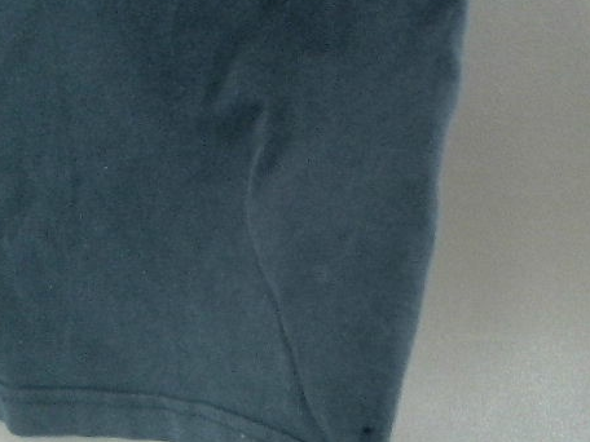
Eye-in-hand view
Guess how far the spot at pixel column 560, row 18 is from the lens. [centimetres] 19.8 cm
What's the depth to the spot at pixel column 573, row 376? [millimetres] 220 mm
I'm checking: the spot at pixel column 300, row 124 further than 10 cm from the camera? yes
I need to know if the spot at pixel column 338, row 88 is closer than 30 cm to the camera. yes
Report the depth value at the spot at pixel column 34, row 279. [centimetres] 24.8 cm
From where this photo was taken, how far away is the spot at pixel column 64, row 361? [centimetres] 25.1 cm
